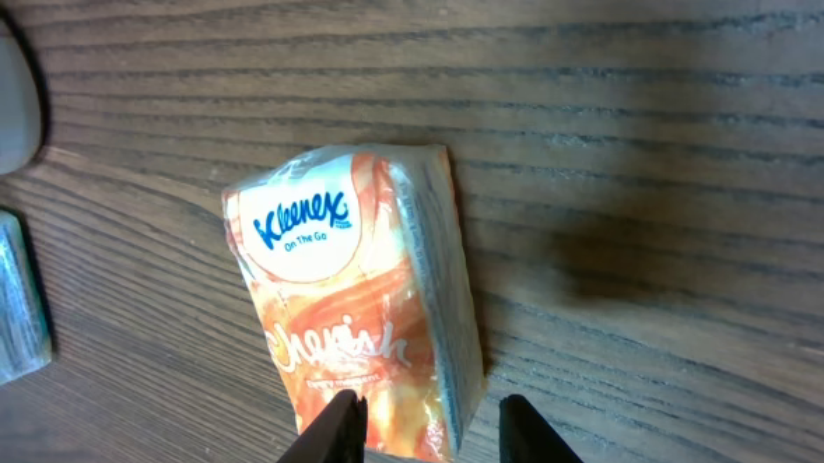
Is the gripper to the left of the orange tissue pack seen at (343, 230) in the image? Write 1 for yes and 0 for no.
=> 0
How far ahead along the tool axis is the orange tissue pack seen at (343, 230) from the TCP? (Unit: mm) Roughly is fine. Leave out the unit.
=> 15
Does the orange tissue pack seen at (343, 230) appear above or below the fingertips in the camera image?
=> above
